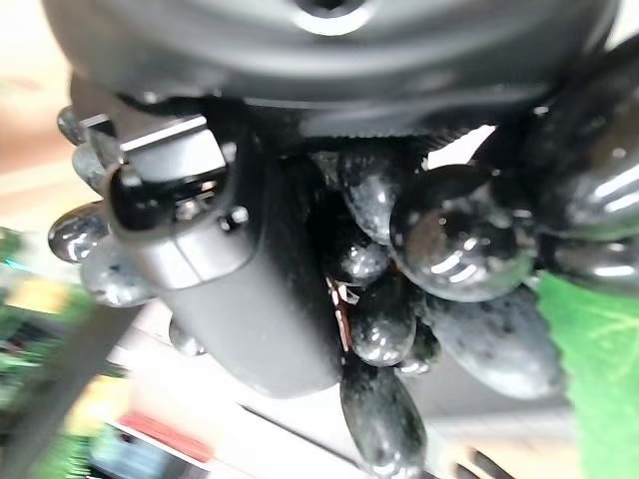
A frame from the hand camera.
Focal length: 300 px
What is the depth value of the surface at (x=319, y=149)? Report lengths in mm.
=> 69mm
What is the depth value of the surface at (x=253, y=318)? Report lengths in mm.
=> 69mm
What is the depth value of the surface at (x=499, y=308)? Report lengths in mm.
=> 69mm
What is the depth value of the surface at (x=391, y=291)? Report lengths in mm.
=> 86mm
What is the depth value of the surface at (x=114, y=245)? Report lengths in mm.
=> 78mm
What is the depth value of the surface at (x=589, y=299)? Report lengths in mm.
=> 62mm
